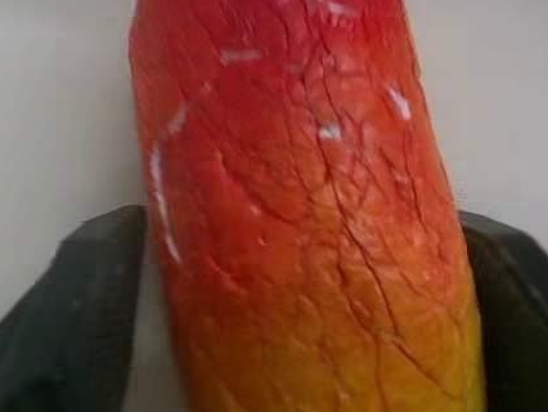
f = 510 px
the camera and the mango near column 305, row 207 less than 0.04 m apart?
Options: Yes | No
No

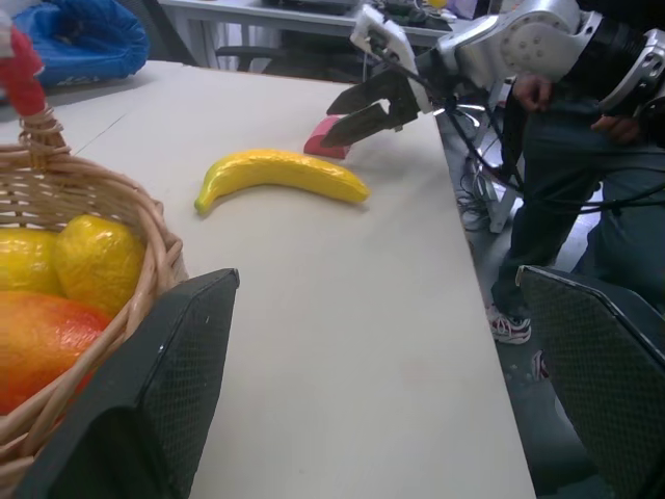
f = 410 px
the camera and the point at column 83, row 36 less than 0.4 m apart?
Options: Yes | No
No

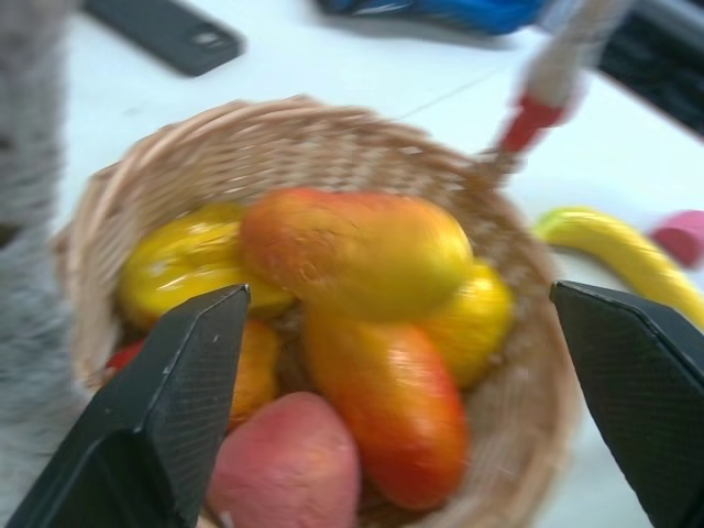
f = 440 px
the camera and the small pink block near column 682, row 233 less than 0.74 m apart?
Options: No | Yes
Yes

